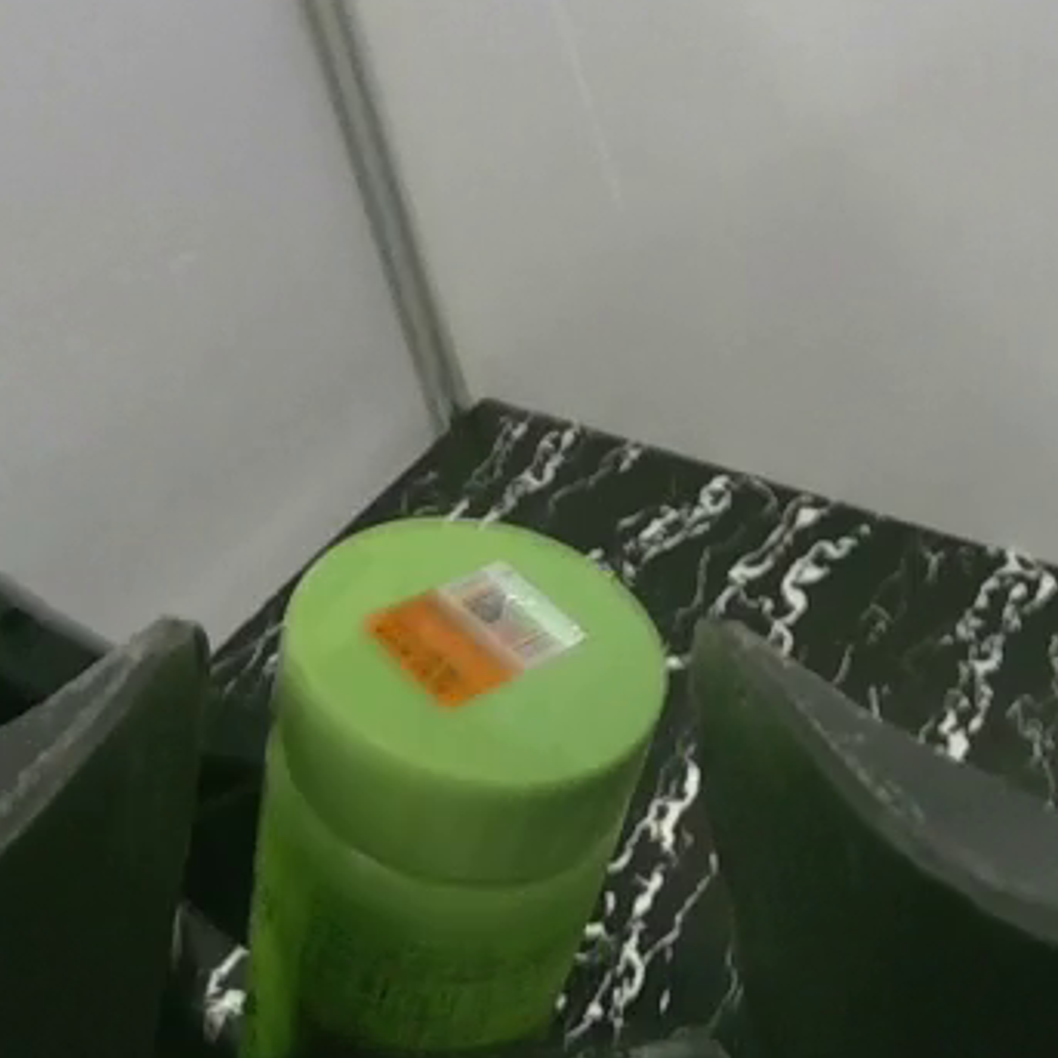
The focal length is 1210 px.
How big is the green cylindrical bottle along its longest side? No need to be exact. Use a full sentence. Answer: Lengthwise, the green cylindrical bottle comes in at around 7 cm.
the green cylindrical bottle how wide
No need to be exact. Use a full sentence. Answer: To grasp the green cylindrical bottle, the gripper must open about 4 cm.
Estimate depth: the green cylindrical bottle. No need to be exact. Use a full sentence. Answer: The green cylindrical bottle is at a depth of 15 cm.
